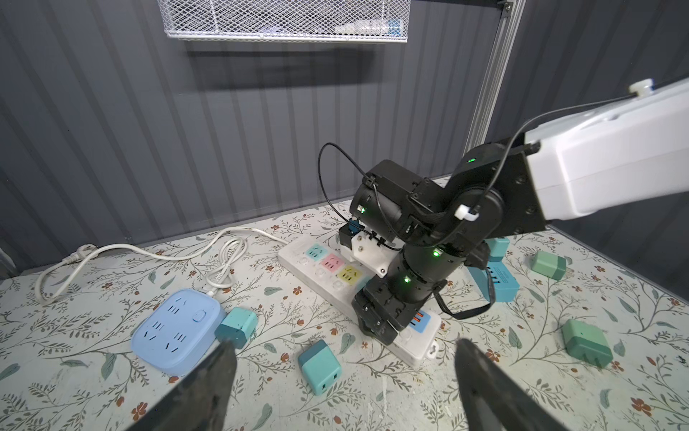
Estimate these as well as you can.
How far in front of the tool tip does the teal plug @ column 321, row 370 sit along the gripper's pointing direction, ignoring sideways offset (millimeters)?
130 mm.

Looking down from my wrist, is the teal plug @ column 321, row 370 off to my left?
Yep.

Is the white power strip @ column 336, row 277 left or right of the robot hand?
Left.

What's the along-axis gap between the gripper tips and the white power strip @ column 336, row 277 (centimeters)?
27.2 cm.

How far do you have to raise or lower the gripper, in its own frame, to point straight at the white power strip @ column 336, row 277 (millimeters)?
Down 192 mm.

